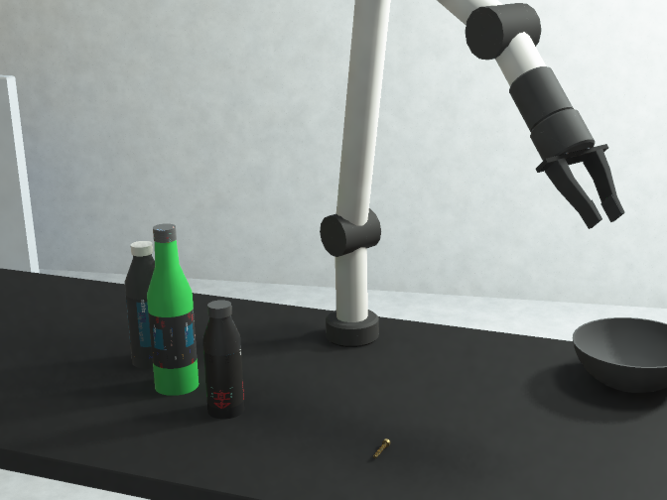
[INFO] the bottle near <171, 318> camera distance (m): 1.35
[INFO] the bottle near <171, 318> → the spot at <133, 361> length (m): 0.16
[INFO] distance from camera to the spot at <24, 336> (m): 1.59
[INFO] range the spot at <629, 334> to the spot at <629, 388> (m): 0.14
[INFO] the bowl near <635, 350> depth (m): 1.44
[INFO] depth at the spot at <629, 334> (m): 1.45
